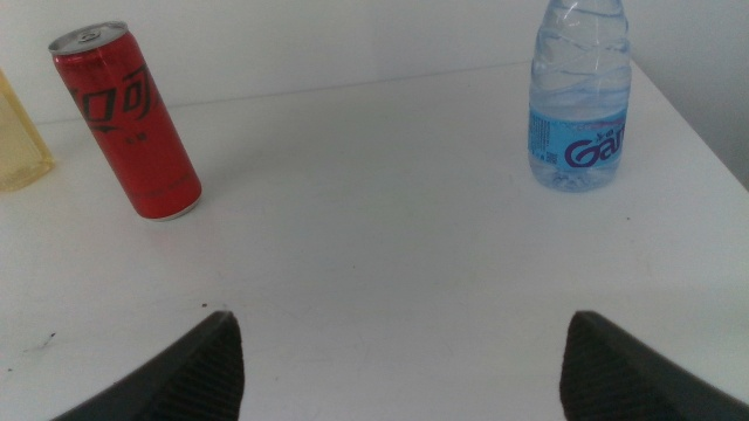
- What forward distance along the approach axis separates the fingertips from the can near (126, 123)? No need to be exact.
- The can near (126, 123): 11in.
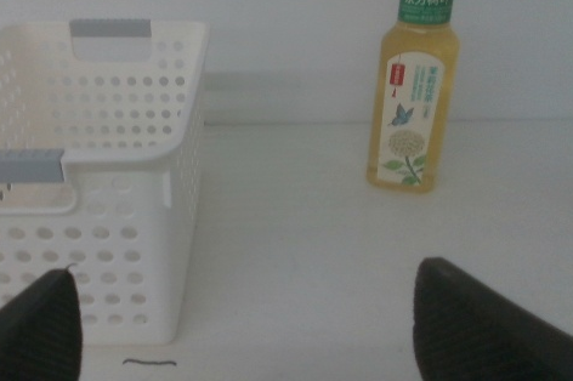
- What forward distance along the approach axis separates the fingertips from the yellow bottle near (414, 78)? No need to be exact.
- The yellow bottle near (414, 78): 13in.
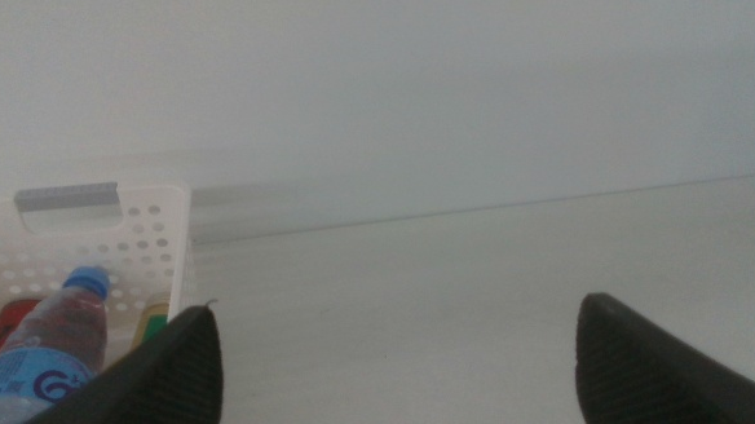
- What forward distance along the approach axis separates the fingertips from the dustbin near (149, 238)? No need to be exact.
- The dustbin near (149, 238): 13in.
